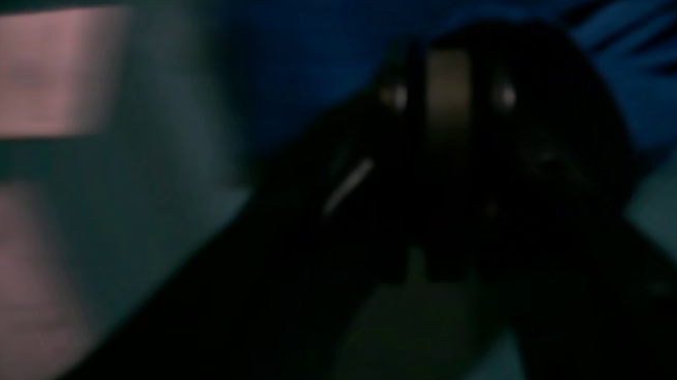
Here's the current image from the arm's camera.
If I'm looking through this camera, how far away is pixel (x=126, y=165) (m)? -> It's roughly 0.312 m from the lens.
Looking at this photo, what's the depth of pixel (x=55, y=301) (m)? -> About 0.327 m from the camera.
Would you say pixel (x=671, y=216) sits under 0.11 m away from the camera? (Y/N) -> N.
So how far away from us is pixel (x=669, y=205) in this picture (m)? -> 0.188 m, roughly.
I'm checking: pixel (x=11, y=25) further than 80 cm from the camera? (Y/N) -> N.
